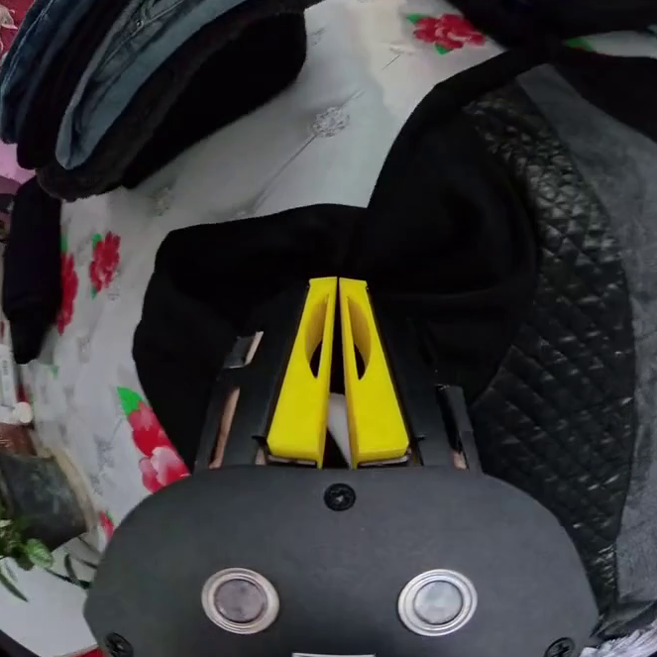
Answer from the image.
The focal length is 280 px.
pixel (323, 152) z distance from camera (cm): 20.7
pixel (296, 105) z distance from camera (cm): 21.7
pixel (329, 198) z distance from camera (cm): 20.5
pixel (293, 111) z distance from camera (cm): 21.8
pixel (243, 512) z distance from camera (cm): 5.0
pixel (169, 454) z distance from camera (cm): 26.4
